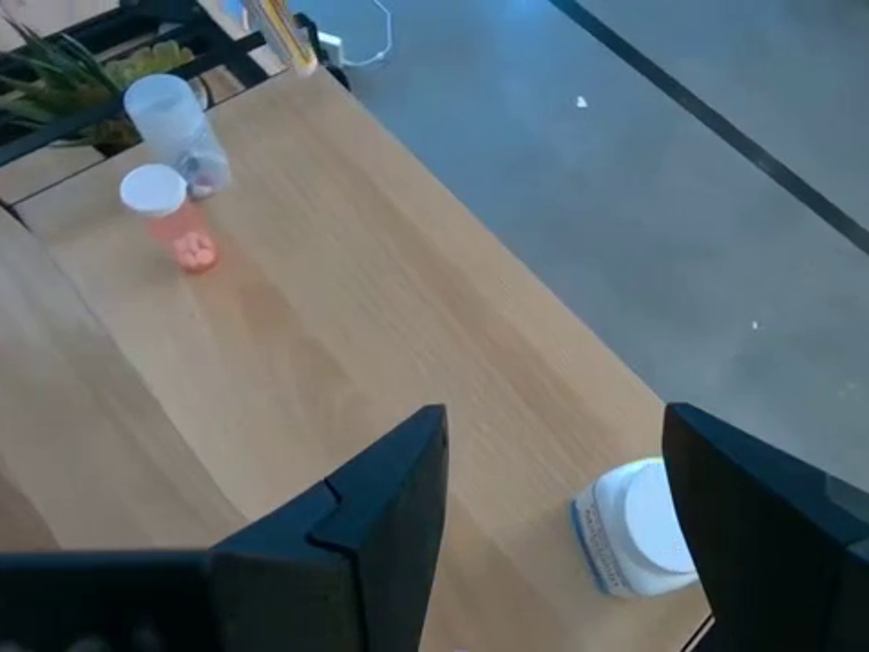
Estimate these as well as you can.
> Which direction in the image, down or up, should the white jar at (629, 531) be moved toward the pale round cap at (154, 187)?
up
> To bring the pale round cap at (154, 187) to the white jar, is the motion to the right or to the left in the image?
right
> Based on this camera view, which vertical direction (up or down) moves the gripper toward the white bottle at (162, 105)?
up
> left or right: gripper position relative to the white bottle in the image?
right
